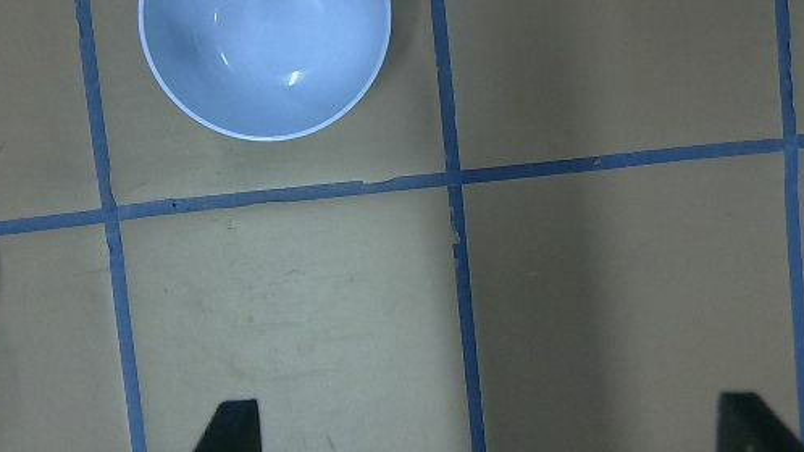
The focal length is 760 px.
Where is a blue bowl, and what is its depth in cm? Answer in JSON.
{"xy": [265, 20], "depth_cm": 50.9}
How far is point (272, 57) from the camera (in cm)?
51.1
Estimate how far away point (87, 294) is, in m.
0.533
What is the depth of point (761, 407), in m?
0.132
